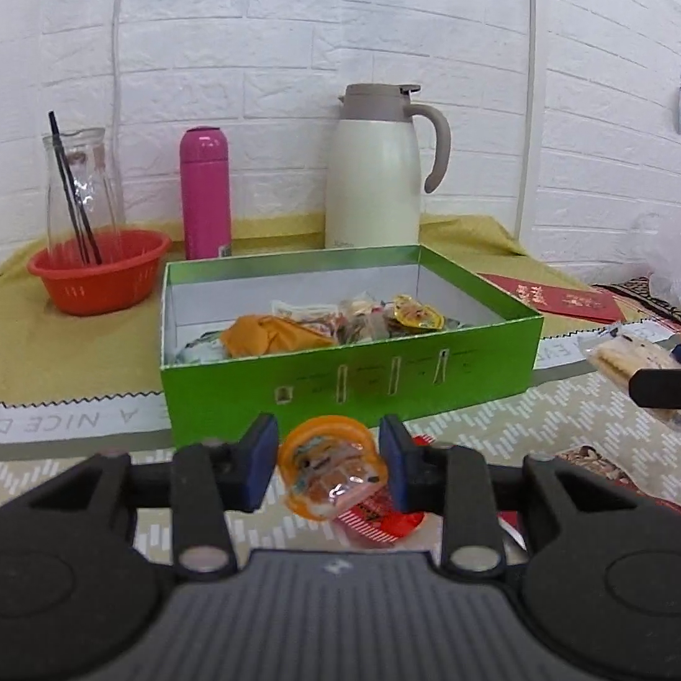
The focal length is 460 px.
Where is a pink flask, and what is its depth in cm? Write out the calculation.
Location: (206, 193)
Endpoints: (180, 193), (230, 192)
Size in the image = √((230 − 180)² + (193 − 192)²) = 50 px
Physical size ≈ 6.3 cm
Distance = focal length × physical size ÷ size in the image = 460 × 6.3 ÷ 50 = 58.0 cm
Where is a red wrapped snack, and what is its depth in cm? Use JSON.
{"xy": [377, 519], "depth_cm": 21.9}
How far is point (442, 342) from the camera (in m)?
0.309
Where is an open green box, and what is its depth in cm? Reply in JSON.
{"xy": [352, 377], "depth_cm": 29.6}
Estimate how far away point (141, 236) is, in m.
0.584
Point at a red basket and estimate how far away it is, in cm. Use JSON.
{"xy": [98, 271], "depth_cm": 43.6}
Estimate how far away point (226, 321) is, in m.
0.471
